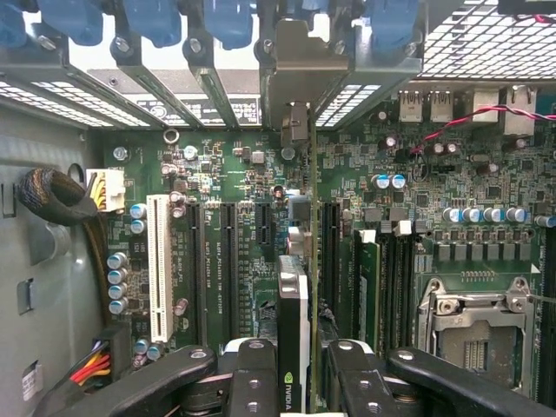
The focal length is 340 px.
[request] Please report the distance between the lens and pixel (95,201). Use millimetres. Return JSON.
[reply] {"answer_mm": 174}
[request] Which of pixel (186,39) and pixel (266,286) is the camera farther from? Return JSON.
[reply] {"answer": "pixel (266,286)"}
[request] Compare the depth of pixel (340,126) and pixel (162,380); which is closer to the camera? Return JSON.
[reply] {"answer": "pixel (162,380)"}
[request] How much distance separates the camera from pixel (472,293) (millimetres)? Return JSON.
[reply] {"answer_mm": 216}
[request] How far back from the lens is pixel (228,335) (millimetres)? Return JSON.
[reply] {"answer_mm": 212}
